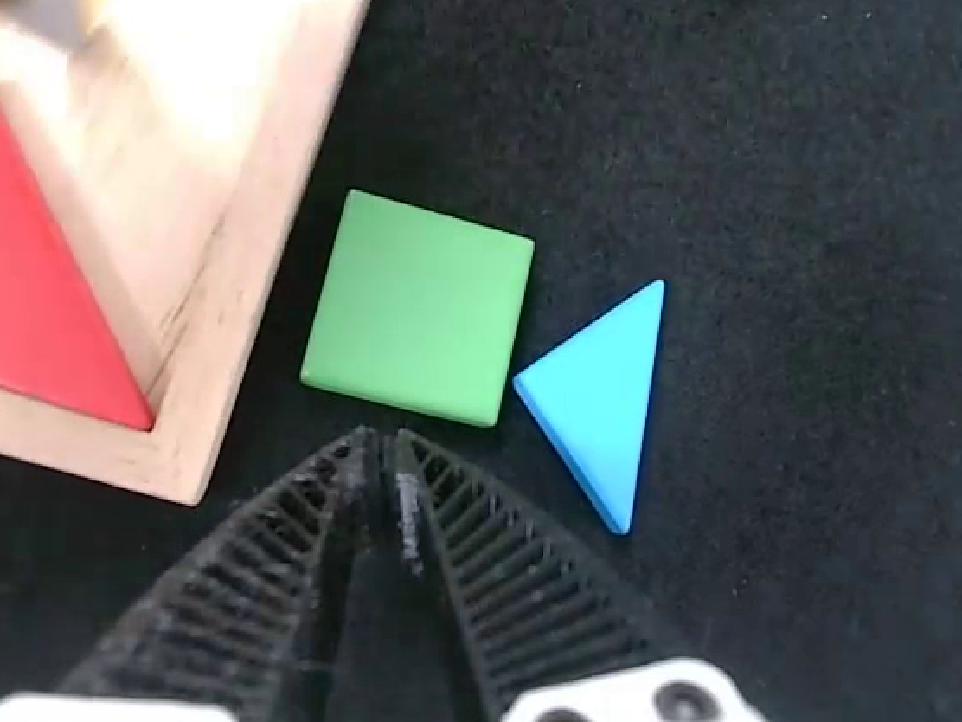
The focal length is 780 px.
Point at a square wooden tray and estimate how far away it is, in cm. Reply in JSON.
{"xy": [170, 137], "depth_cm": 14.9}
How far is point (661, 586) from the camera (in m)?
0.154
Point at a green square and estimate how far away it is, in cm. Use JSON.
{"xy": [416, 319], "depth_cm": 14.4}
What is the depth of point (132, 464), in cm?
13.5
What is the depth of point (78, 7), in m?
0.148
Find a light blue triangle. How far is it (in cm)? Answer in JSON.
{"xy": [585, 392], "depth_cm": 14.9}
